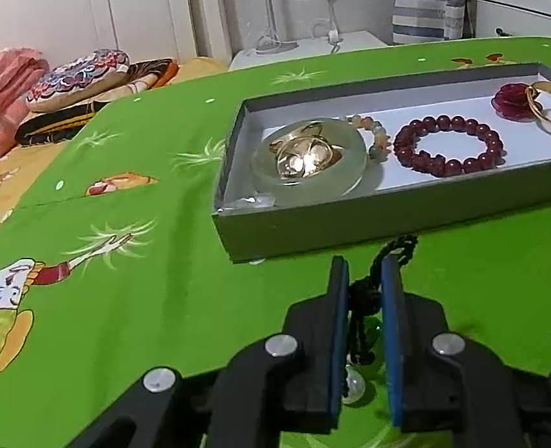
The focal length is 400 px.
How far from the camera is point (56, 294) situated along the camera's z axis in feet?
0.743

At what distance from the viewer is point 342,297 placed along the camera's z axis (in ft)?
0.339

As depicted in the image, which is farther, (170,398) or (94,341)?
(94,341)

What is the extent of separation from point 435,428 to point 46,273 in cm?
26.2

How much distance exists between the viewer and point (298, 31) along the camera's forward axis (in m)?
1.376

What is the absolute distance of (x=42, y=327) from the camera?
0.674ft

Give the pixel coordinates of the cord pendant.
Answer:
[366, 309]

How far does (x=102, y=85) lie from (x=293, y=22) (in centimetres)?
74.9

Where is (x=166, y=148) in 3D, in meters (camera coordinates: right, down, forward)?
(-0.105, -0.067, 0.363)

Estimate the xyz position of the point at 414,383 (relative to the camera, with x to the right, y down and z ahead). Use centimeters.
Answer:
(2.7, 3.3, 7.4)

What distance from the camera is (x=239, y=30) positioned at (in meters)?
1.372

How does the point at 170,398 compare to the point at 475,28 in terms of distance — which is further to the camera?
the point at 475,28

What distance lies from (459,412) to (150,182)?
11.62 inches

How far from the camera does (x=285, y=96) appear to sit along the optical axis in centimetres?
33.2

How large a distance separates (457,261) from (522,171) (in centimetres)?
6.1

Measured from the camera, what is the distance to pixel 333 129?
26.1 cm

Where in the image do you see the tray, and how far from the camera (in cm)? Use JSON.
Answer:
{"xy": [432, 199], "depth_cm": 19.2}

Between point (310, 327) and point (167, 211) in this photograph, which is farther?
point (167, 211)

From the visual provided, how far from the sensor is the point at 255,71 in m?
0.527
